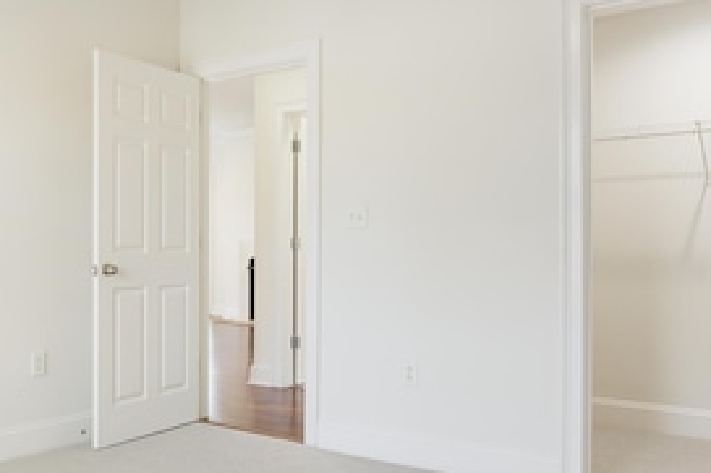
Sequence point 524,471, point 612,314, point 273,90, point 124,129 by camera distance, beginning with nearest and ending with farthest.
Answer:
1. point 524,471
2. point 124,129
3. point 612,314
4. point 273,90

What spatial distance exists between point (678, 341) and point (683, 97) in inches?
54.5

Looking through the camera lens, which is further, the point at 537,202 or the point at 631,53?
the point at 631,53

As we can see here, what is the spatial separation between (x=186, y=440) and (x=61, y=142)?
176 cm

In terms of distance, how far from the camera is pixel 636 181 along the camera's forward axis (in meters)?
4.45

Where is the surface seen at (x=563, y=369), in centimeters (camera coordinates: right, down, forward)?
(88, 58, 317)

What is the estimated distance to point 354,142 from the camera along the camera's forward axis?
12.3 ft

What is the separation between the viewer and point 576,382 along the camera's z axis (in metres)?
3.14

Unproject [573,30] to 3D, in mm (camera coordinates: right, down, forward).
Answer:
(912, -875, 3201)

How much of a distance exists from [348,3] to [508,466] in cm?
242

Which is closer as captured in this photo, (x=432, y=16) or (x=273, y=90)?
(x=432, y=16)

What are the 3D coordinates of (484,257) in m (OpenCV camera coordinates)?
(0.58, 0.10, 3.37)

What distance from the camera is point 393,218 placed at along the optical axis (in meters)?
3.63

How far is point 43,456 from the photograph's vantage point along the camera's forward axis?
11.4ft

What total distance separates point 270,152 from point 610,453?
3.25 meters

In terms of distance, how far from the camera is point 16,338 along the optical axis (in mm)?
3473

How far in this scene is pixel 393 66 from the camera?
3649 mm

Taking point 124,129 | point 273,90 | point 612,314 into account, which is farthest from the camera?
point 273,90

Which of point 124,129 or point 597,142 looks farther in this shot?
point 597,142

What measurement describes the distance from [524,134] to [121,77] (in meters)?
2.11

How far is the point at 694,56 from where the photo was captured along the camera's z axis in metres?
4.27

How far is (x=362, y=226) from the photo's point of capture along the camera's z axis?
12.2 ft

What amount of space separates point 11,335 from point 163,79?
1656 millimetres
